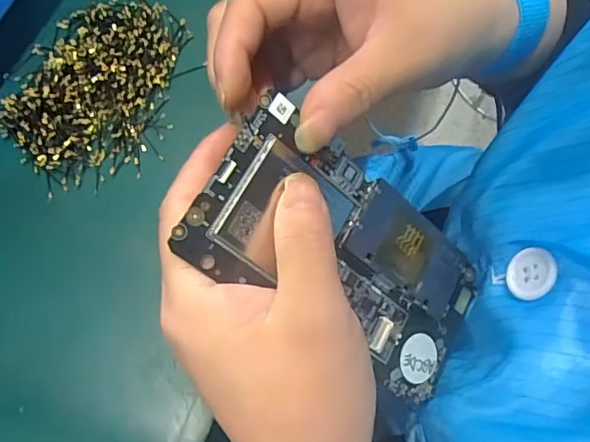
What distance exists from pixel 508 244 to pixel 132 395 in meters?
0.20

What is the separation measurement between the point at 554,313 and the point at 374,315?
0.06m

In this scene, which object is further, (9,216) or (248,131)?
(9,216)

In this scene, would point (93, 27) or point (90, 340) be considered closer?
point (90, 340)

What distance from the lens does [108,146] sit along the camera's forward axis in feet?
1.00

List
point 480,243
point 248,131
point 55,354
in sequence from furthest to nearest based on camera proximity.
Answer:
point 55,354 → point 480,243 → point 248,131

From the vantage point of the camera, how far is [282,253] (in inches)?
6.37

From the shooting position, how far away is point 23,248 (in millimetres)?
288

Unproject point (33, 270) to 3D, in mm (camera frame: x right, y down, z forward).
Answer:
(-143, 27, 283)

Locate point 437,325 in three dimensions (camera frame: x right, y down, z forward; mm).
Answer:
(60, 44, 216)

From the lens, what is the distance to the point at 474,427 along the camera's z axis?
0.597 ft

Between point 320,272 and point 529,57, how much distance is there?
0.15 m

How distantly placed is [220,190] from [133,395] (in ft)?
0.51

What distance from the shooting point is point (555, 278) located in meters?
0.18

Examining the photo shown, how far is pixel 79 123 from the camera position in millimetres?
307

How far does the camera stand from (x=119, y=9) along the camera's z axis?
12.99 inches

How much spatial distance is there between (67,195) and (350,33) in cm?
19.3

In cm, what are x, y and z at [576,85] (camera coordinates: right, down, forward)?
(11.2, -5.4, 20.7)

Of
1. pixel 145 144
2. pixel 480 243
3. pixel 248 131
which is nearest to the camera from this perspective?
pixel 248 131

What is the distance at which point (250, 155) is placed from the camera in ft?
0.58

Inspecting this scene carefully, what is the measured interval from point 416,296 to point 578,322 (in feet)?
0.19

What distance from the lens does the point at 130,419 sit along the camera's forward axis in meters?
0.27

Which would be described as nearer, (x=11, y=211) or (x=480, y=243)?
(x=480, y=243)
